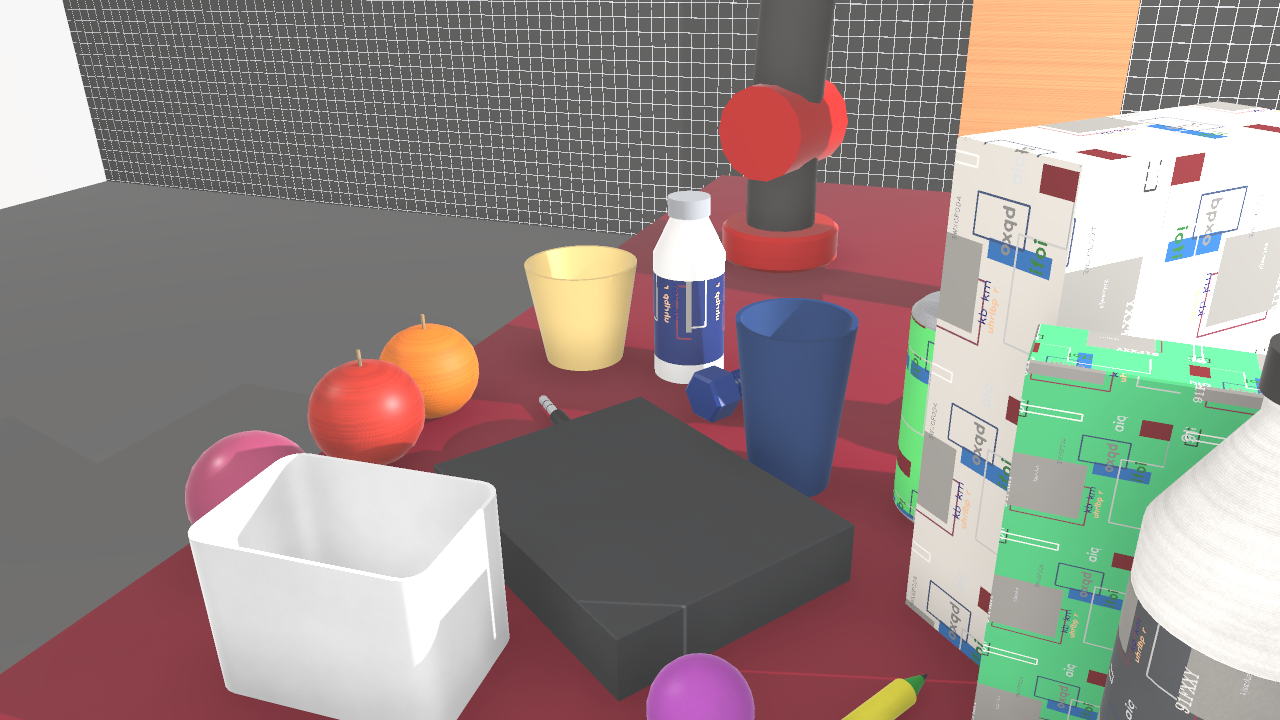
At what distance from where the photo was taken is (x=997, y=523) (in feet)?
1.33

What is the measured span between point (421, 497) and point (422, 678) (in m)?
0.09

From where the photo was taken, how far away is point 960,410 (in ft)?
1.35

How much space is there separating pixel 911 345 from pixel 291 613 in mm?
325

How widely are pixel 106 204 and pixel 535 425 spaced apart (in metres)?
4.83

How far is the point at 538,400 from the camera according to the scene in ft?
2.26

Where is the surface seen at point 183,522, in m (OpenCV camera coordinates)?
(-1.001, 0.356, 2.130)

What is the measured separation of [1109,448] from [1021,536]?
4.7cm

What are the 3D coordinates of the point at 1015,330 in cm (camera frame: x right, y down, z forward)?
(14.5, -1.1, 37.5)

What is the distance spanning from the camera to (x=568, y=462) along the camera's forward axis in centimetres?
53.9

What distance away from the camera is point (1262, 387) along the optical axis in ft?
0.85

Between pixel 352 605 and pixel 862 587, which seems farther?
pixel 862 587

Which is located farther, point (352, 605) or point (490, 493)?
point (490, 493)

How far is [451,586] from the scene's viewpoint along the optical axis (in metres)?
0.39

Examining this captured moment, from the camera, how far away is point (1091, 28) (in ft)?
6.15

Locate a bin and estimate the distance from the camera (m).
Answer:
(351,615), 0.384 m

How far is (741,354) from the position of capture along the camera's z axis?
1.782 feet

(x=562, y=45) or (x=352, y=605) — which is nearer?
(x=352, y=605)
